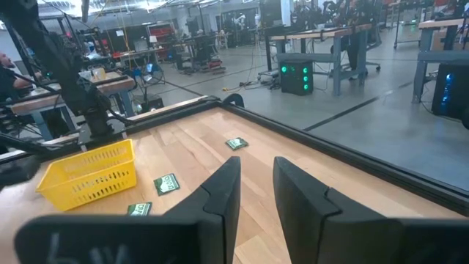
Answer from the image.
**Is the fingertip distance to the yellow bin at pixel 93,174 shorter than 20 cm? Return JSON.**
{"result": false}

